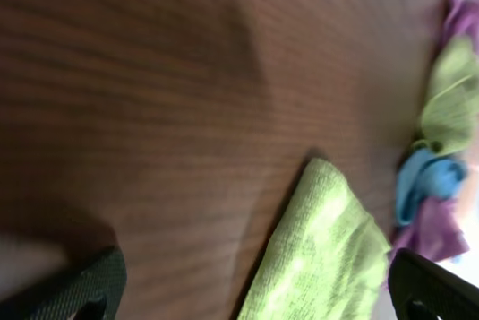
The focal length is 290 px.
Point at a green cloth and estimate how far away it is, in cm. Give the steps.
Location: (458, 90)
Endpoints: (443, 154), (471, 42)
Size in the image = √((471 - 443)² + (154 - 42)²) = 115 px
Physical size ≈ 17.1 cm
Depth = focal length · physical size / size in the image = 290 · 17.1 / 115 = 43.1 cm
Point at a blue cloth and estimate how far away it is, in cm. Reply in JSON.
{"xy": [432, 175], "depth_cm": 43.7}
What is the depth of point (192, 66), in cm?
11.0
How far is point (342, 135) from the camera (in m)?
0.225
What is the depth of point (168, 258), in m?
0.117
